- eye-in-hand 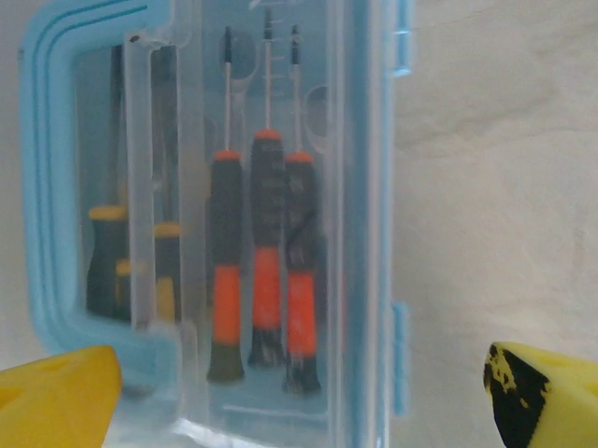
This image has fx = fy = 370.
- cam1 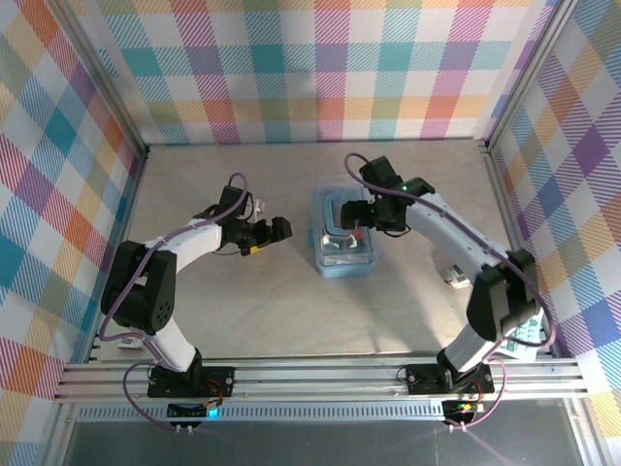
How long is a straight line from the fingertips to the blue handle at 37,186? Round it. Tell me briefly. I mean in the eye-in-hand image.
Approximately 10 cm.
